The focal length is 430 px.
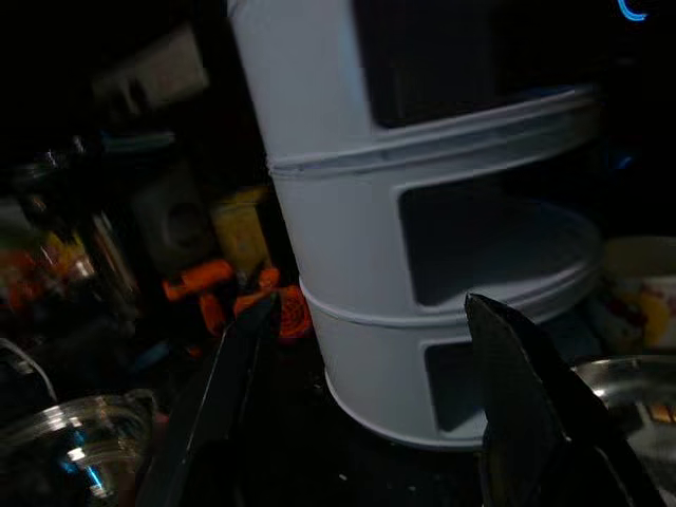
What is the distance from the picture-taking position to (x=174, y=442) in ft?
0.212

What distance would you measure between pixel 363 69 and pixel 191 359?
1.356ft

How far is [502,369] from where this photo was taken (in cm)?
8.7

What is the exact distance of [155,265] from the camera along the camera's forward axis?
54.5 centimetres

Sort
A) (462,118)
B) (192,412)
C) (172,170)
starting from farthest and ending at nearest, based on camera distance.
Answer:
1. (172,170)
2. (462,118)
3. (192,412)

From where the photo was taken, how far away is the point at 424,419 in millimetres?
275

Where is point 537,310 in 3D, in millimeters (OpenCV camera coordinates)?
(119, 40, 255)

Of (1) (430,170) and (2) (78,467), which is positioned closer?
(1) (430,170)

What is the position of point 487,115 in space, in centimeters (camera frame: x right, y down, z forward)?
(7.7, -6.7, 22.2)

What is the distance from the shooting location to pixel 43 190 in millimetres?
444

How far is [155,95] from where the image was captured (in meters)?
0.666

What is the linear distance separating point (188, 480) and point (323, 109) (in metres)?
0.206

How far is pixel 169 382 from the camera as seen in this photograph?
19.66 inches

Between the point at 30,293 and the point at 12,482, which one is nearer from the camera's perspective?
the point at 12,482

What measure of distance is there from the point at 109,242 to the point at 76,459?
0.256 metres

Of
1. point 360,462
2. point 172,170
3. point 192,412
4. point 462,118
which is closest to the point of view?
point 192,412

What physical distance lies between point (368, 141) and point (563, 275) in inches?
5.85

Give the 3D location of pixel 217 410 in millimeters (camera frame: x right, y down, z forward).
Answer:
(-20, 27, 68)

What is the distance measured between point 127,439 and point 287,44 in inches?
12.95

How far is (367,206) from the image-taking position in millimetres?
239

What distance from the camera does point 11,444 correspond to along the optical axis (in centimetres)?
33.7

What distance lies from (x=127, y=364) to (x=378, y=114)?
468mm

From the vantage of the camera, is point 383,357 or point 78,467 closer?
point 383,357
